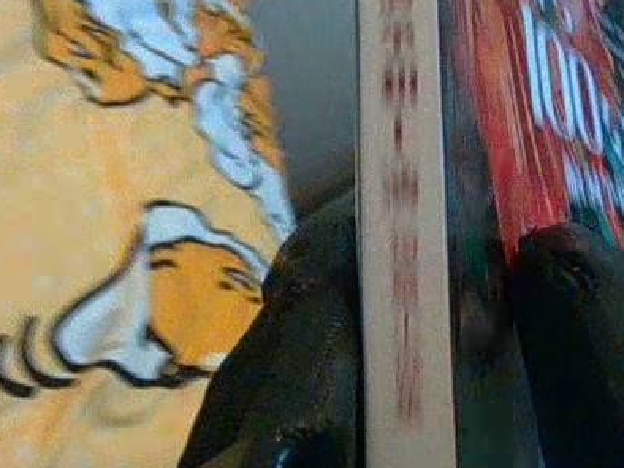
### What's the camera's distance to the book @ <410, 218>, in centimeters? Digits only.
7.1

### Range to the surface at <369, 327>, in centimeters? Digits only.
6.9

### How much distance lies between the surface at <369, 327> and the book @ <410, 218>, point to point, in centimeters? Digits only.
1.3

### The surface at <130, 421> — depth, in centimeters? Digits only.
35.7

